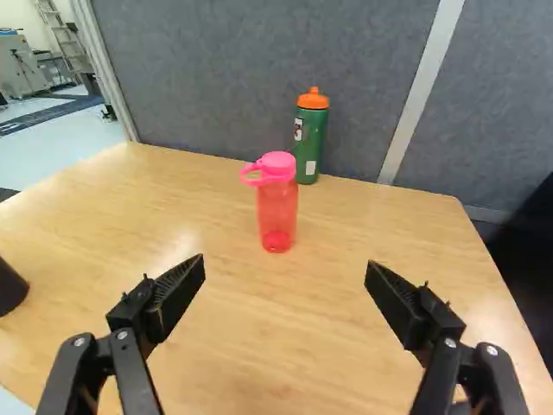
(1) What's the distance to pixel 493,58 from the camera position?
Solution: about 38.2 centimetres
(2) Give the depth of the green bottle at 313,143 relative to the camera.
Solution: about 48.2 centimetres
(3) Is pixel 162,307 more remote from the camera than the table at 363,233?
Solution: no
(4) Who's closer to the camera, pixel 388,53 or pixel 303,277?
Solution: pixel 303,277
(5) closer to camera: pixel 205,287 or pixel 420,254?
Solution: pixel 205,287
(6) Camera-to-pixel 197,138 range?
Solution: about 67.9 centimetres
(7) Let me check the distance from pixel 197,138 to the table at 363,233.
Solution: about 59.4 centimetres
